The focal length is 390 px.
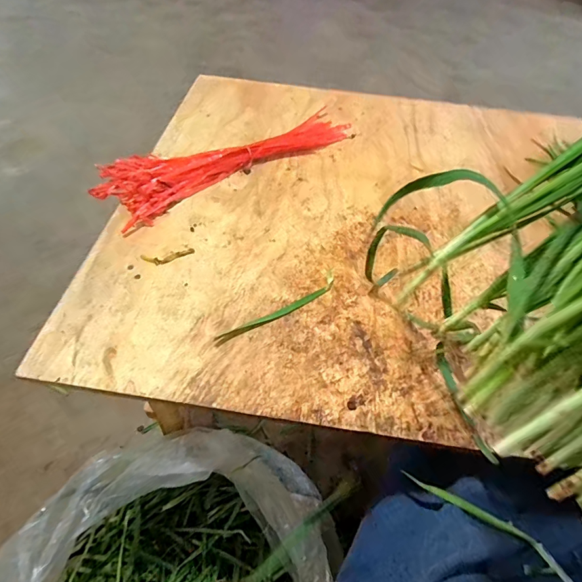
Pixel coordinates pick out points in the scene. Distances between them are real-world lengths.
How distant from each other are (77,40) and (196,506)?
210.9 cm

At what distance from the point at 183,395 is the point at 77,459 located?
560 millimetres

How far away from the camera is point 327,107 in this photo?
0.664 meters

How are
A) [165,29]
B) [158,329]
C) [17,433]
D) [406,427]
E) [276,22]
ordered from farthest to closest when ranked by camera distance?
1. [276,22]
2. [165,29]
3. [17,433]
4. [158,329]
5. [406,427]

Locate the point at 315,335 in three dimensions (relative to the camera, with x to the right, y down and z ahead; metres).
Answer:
(0.025, 0.046, 0.400)

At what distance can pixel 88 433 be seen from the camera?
810mm

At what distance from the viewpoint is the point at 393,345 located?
0.398m

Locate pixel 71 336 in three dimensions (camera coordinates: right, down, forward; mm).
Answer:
(-213, 44, 381)

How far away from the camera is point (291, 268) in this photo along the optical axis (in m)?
0.453

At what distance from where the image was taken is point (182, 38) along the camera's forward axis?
203.9 cm

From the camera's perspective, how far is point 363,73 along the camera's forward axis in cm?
183.9

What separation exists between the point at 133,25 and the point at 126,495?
2.197 meters

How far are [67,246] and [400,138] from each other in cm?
96.5

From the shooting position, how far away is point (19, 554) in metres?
0.455

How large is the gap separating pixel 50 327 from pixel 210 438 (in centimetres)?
24.9

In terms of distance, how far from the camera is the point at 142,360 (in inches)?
14.67

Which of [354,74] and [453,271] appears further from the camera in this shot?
[354,74]

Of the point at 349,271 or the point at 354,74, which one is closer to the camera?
the point at 349,271

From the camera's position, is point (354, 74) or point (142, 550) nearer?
point (142, 550)

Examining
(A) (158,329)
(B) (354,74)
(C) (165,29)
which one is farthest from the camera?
(C) (165,29)

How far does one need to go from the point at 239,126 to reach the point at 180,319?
1.205ft

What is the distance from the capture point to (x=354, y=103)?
69.2 centimetres

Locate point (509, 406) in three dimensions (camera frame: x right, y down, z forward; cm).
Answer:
(10.9, 5.7, 19.7)
